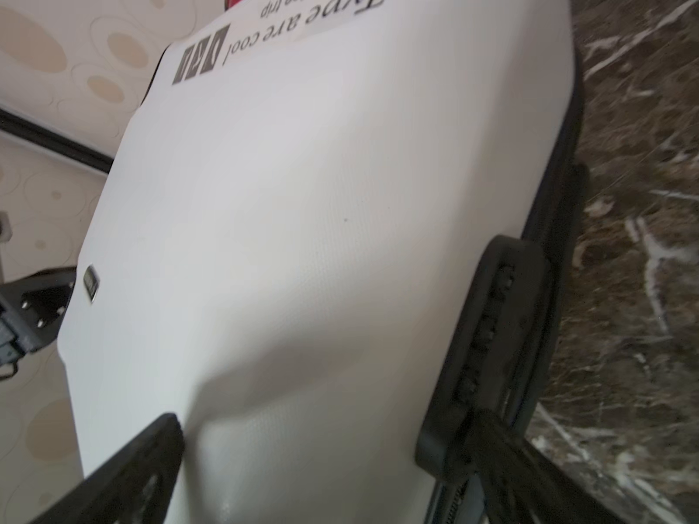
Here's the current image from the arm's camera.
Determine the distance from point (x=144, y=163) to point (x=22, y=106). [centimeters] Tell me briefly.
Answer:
Around 66.1 cm, point to point.
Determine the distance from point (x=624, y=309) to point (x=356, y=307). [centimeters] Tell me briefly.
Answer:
Around 21.7 cm, point to point.
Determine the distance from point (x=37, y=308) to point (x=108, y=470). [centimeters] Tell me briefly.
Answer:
Around 32.1 cm, point to point.
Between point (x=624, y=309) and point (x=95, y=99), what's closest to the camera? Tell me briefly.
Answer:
Point (x=624, y=309).
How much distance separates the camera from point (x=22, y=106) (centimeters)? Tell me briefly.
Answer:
Close to 53.5 cm.
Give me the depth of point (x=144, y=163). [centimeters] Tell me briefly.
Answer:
Estimated at 19.3 cm.
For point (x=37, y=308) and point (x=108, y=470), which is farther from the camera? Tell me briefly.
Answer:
Farther: point (x=37, y=308)
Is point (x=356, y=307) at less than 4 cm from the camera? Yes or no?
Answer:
No.
